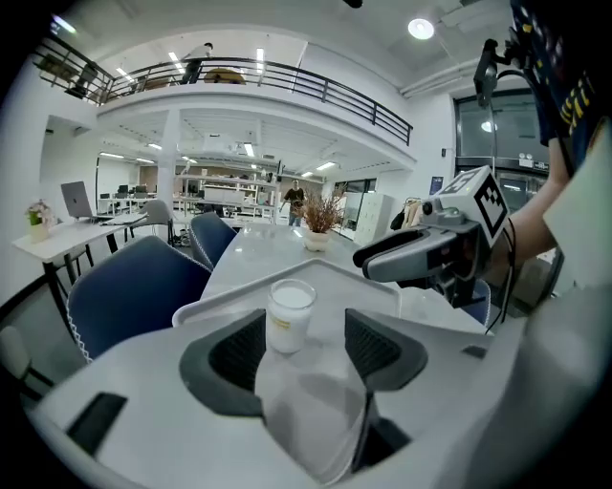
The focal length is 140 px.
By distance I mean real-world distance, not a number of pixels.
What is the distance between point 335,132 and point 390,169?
2502 mm

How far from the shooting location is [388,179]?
12.859 ft

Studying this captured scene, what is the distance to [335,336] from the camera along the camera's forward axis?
208 mm

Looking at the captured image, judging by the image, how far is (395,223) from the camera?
3.134m

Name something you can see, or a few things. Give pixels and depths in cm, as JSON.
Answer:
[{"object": "cup", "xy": [291, 315], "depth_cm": 14.0}]

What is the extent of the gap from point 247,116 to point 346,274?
10.185 feet

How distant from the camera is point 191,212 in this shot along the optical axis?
5741mm

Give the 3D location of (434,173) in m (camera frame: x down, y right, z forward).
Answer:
(-1.598, 3.001, 2.540)

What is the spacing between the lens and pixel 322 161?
4.586m

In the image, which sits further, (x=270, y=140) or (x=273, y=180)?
(x=270, y=140)

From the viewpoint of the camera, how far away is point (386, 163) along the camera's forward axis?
3.674 m

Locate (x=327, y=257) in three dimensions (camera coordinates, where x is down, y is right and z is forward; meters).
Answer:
(0.065, 0.084, 0.573)

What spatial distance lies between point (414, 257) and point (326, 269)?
324 mm

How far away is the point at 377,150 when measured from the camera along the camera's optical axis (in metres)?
2.687

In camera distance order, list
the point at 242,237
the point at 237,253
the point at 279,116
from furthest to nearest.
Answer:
1. the point at 279,116
2. the point at 242,237
3. the point at 237,253

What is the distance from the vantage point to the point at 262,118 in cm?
211.9

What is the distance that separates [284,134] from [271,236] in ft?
11.837

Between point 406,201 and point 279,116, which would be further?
point 406,201
